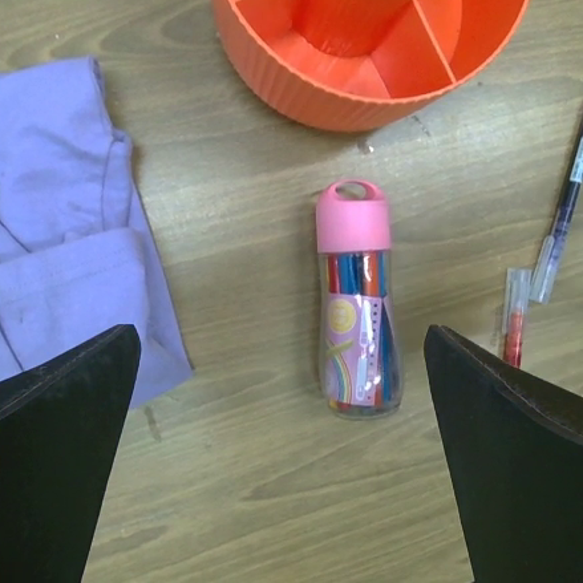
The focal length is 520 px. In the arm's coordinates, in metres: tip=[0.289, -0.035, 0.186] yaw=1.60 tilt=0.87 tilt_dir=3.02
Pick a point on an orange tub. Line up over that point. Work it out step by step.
Orange tub: at (347, 37)
Where the gripper would land: (244, 298)
Offset right in the image ≈ 0.050 m
Offset up in the image ≈ 0.138 m
Image right, in the arm's axes = (cos(yaw), sin(yaw)) = (cos(1.60), sin(1.60)) = (-0.029, 1.000)
Image up, in the arm's axes = (-sin(yaw), cos(yaw)) = (-1.000, -0.029)
Move = offset right · image right + offset up · image up = 0.050 · (-0.029, 1.000) + 0.138 · (-1.000, -0.029) = (-0.139, 0.046) m
Target = tip + move = (0.289, -0.035) + (-0.139, 0.046) = (0.150, 0.011) m
Distance to move = √((-0.139)² + 0.046²) = 0.146 m
Lined up to begin with (within 0.02 m)? 0.146 ≥ 0.02, so no
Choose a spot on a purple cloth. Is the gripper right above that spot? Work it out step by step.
Purple cloth: at (13, 243)
Where the gripper would land: (244, 298)
Offset right in the image ≈ -0.119 m
Offset up in the image ≈ 0.031 m
Image right, in the arm's axes = (cos(yaw), sin(yaw)) = (cos(1.60), sin(1.60)) = (-0.029, 1.000)
Image up, in the arm's axes = (-sin(yaw), cos(yaw)) = (-1.000, -0.029)
Move = offset right · image right + offset up · image up = -0.119 · (-0.029, 1.000) + 0.031 · (-1.000, -0.029) = (-0.028, -0.120) m
Target = tip + move = (0.289, -0.035) + (-0.028, -0.120) = (0.261, -0.155) m
Distance to move = √((-0.028)² + (-0.120)²) = 0.123 m
Lined up (within 0.02 m)? 0.123 ≥ 0.02, so no
